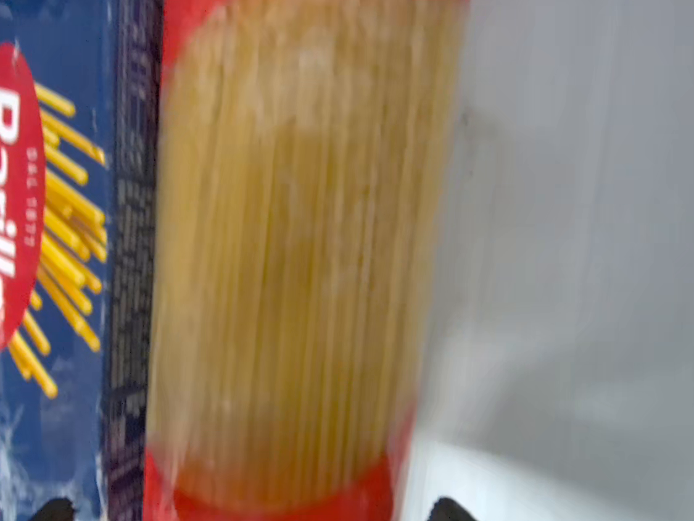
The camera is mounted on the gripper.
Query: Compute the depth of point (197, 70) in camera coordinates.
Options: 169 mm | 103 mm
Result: 103 mm
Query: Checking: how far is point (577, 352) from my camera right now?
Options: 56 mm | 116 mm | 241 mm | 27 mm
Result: 116 mm
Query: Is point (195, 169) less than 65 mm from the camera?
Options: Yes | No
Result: No
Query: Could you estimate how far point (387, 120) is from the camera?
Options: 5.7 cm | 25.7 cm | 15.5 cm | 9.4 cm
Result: 9.4 cm
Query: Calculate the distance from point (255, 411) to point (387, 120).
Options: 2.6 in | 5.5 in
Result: 2.6 in
